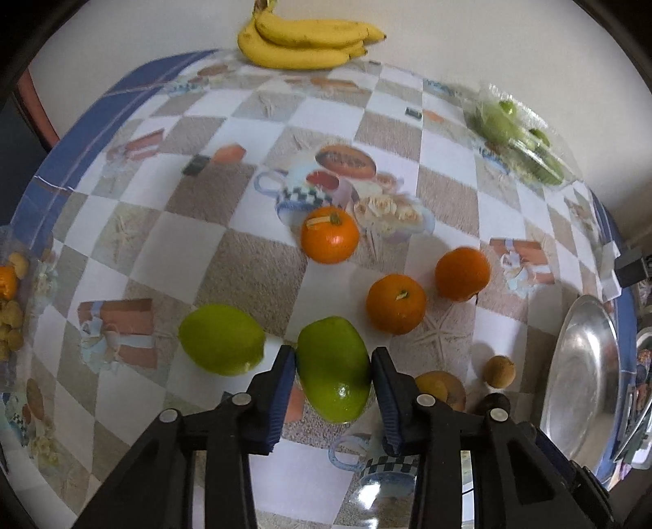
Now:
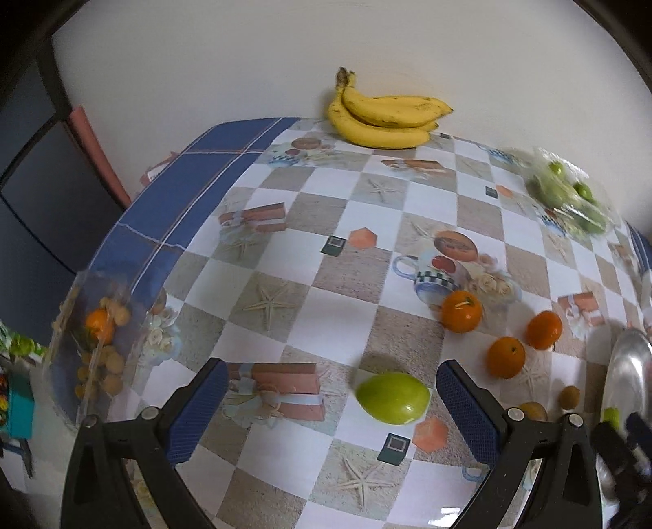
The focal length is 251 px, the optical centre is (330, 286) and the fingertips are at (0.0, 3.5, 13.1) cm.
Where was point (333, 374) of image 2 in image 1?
[167, 312]
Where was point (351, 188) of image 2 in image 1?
[236, 105]
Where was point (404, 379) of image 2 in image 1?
[225, 314]
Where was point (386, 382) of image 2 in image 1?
[205, 317]
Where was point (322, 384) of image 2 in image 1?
[156, 323]
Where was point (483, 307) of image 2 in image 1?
[369, 234]
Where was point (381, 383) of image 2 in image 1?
[200, 320]
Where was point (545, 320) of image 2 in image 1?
[463, 259]
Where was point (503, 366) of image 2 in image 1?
[384, 313]
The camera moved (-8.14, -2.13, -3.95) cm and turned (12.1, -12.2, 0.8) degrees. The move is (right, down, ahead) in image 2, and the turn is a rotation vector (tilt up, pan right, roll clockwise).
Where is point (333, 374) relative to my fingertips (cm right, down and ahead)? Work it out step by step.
Match in image 1: (167, 312)
Lens distortion: too large to triangulate
Depth by eye ~ 19.8 cm
Right of the camera ~ 0.3 cm
Down from the camera ~ 7.3 cm
From the fingertips = (right, down, depth) - fingertips = (0.3, 7.3, 19.8) - (0.0, 3.5, 13.1) = (0.3, 3.8, 6.7) cm
Between the fingers? no
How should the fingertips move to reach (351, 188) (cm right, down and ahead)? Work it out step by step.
Match in image 1: (236, 105)
Lens distortion: too large to triangulate
Depth by eye ~ 30.2 cm
Right of the camera ~ 2.6 cm
Down from the camera ~ -12.6 cm
From the fingertips = (right, down, depth) - fingertips = (2.6, -12.6, 30.2) - (0.0, 3.5, 13.1) = (2.6, -16.1, 17.1) cm
Between the fingers? no
